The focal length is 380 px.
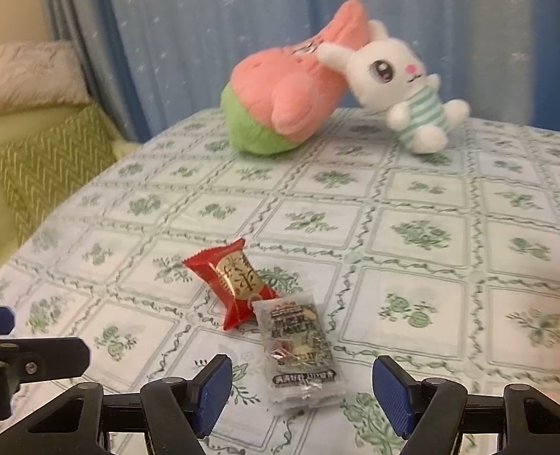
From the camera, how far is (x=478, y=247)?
0.287 meters

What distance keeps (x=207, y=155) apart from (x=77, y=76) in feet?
3.208

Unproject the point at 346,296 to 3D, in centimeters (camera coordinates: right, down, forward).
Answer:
(4.8, 4.9, 26.9)

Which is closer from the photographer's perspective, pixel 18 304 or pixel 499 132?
pixel 18 304

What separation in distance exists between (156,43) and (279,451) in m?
1.196

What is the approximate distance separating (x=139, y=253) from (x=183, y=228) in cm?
5.1

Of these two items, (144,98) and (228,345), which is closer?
(228,345)

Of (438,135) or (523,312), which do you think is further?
(438,135)

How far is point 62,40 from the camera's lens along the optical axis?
3.930 ft

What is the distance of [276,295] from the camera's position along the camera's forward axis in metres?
0.275

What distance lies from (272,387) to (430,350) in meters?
0.102

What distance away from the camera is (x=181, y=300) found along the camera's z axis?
0.290 m

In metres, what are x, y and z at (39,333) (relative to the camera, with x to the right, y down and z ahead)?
(-0.210, 0.085, 0.277)

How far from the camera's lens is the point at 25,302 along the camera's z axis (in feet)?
1.026

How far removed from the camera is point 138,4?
3.327ft

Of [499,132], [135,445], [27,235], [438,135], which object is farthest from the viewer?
[27,235]

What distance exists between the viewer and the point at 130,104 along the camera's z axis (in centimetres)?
125.4

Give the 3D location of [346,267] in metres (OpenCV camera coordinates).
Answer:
(0.051, 0.031, 0.293)

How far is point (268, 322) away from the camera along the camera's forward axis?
23.3cm

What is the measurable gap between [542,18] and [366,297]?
24.15 inches

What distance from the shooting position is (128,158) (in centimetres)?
56.9

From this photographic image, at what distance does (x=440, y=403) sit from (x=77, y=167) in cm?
122.1

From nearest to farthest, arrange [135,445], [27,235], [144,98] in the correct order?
[135,445] → [27,235] → [144,98]
